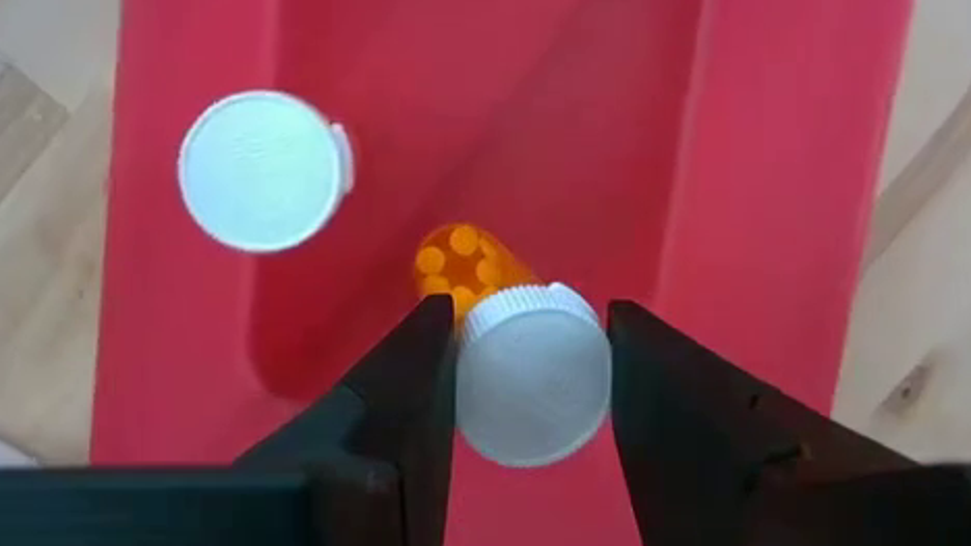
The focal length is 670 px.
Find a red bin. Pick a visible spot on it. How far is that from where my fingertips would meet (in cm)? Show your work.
Where the fingertips would meet: pixel (533, 327), depth ≈ 11.0 cm
Red bin: pixel (797, 142), depth ≈ 13.7 cm
Forward = object depth − fingertip depth = 13.7 − 11.0 = 2.7 cm
Right of the fingertips ≈ 5.7 cm
Down from the fingertips ≈ -3.3 cm
Straight-line distance = √(forward² + right² + down²) = √(2.7² + 5.7² + (-3.3)²) = 7.1 cm
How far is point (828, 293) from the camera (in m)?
0.123
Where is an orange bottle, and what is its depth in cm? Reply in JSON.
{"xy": [515, 358], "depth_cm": 9.6}
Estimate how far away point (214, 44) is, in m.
0.129
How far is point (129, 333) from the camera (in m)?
0.110
